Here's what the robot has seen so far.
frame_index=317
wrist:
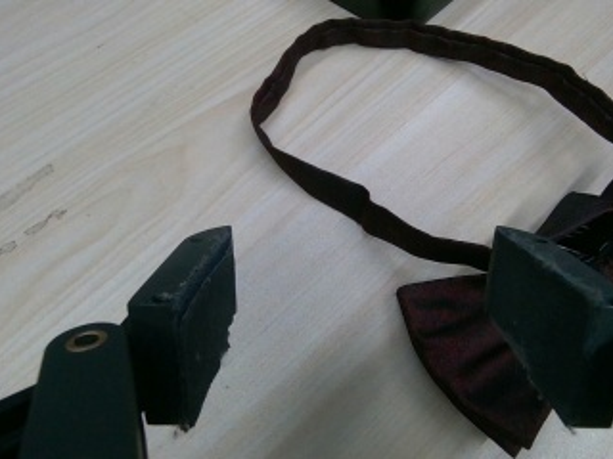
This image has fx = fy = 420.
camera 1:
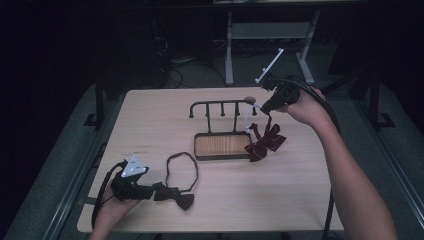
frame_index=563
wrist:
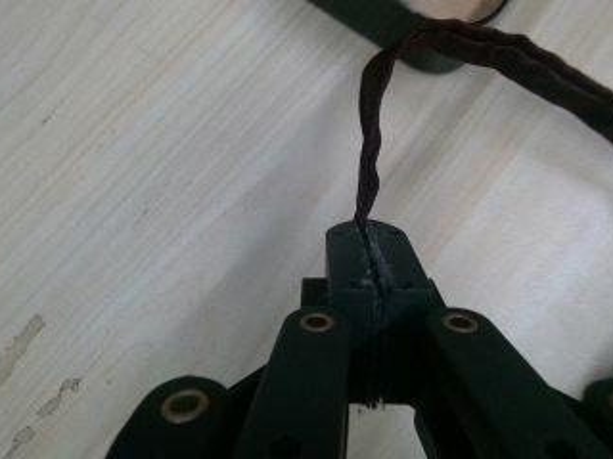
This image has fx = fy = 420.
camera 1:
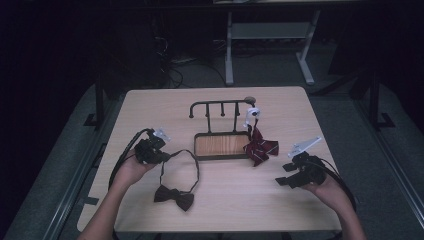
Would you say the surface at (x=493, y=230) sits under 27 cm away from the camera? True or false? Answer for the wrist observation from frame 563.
True.
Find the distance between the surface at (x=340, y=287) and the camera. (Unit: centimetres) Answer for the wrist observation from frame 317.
About 15.2 cm from the camera.
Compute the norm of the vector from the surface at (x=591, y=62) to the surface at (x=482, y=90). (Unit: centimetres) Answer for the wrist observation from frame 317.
Roughly 5.5 cm.
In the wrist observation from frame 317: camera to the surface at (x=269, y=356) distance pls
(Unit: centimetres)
Close to 14.4 cm.
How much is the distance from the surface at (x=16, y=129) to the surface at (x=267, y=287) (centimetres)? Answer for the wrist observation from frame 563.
Roughly 12.1 cm.
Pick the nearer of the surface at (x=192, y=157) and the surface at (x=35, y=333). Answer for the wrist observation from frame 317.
That would be the surface at (x=35, y=333).
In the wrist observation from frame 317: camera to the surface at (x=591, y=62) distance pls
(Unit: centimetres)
The surface at (x=591, y=62) sits about 18.6 cm away.
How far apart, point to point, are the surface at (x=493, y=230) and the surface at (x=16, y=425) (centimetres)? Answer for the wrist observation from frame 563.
About 18.7 cm apart.
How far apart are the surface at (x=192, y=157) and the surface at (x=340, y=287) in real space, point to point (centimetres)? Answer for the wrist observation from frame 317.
I get 8.9 cm.
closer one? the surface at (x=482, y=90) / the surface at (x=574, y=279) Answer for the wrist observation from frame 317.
The surface at (x=574, y=279) is closest.
